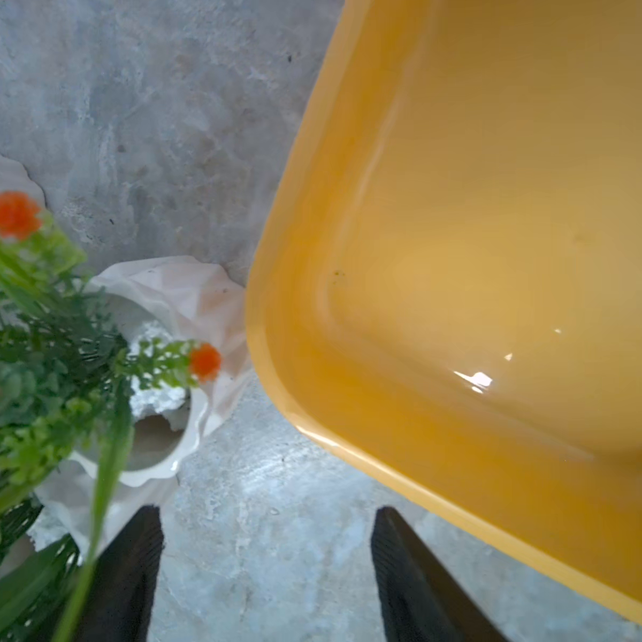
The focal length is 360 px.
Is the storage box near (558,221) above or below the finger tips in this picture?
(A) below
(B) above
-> B
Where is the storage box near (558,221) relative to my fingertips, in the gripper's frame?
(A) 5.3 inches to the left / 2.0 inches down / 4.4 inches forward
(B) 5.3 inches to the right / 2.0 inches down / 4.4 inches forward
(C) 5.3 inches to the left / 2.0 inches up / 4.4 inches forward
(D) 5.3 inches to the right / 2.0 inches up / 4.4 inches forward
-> D
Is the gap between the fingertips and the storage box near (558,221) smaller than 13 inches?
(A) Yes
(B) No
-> A
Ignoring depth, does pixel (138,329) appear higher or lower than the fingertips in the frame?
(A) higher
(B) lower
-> A
